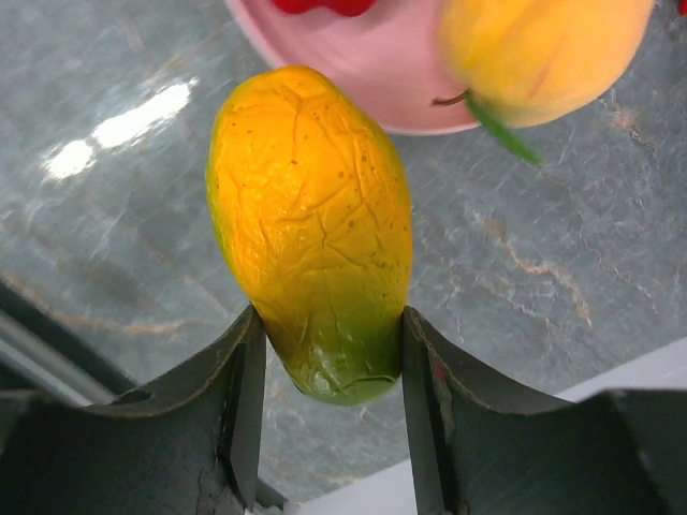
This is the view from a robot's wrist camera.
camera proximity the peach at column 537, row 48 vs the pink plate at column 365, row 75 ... The peach
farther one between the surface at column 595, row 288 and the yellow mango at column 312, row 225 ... The surface at column 595, row 288
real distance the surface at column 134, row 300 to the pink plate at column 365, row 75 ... 191 mm
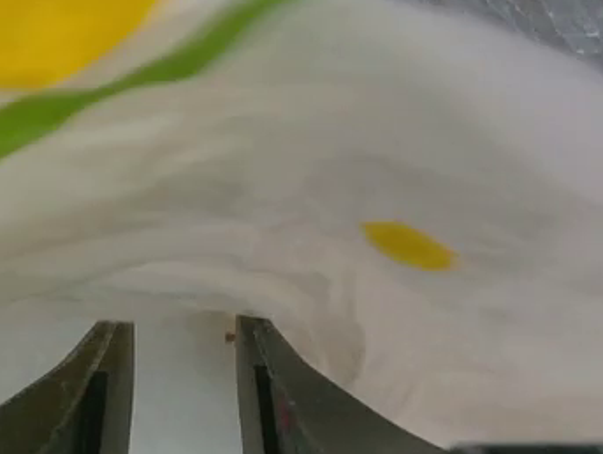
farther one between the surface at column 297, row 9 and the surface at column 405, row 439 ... The surface at column 297, row 9
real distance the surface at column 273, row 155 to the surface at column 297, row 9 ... 57 mm
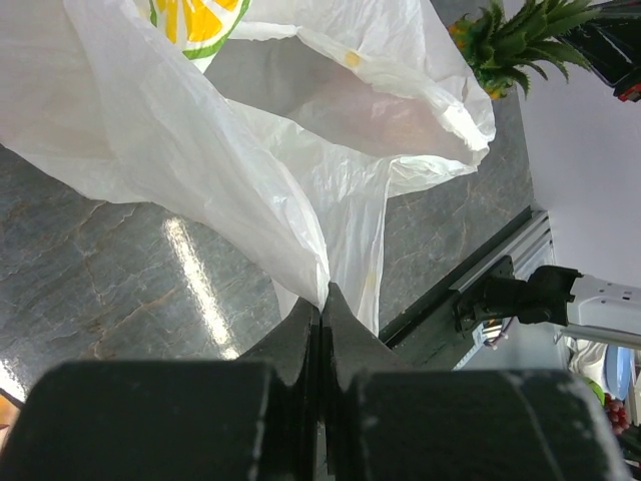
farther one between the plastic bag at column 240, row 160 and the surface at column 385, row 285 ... The surface at column 385, row 285
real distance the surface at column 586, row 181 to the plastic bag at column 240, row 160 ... 871 mm
